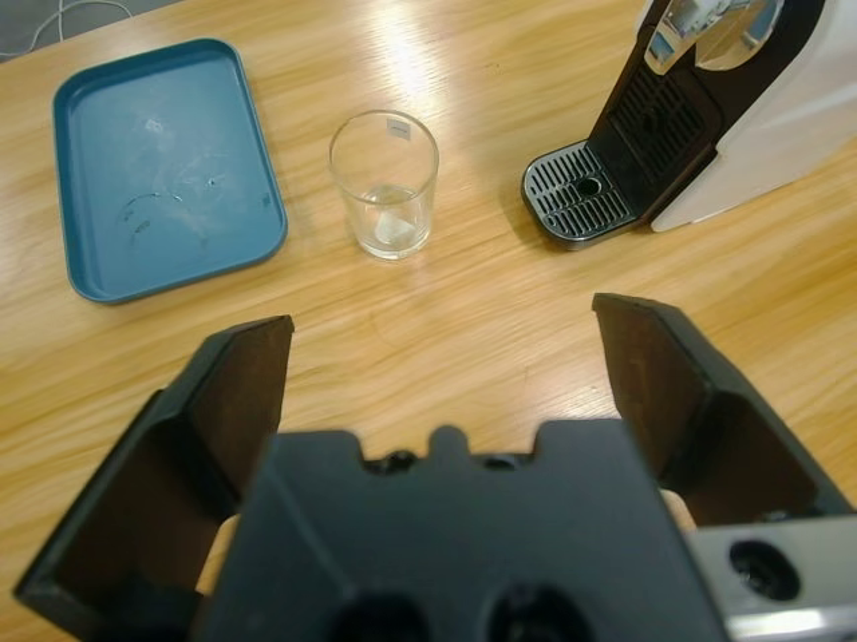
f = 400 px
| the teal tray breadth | 17.3 centimetres |
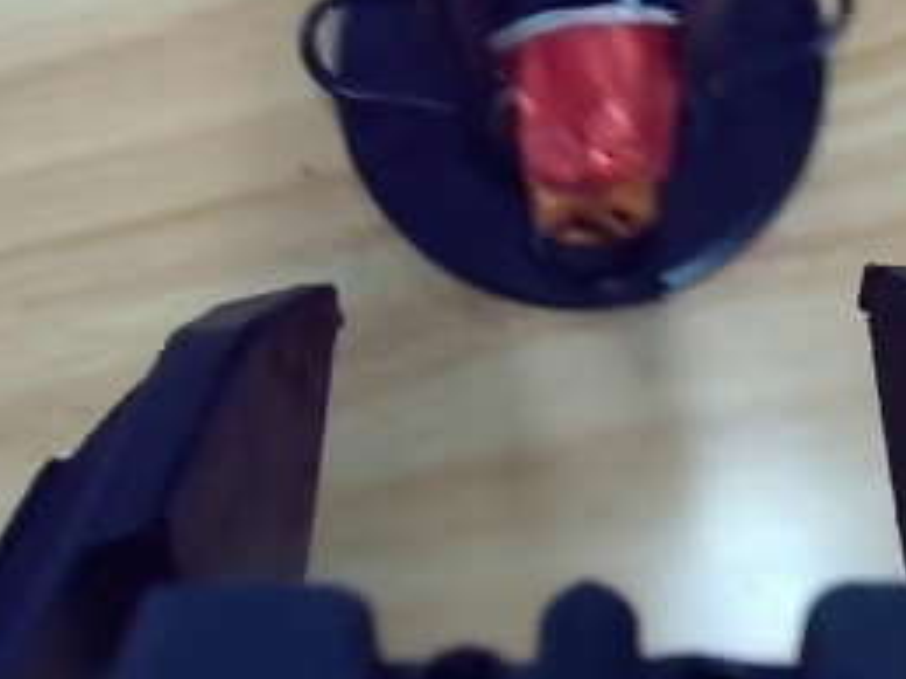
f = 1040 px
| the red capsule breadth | 3.1 centimetres |
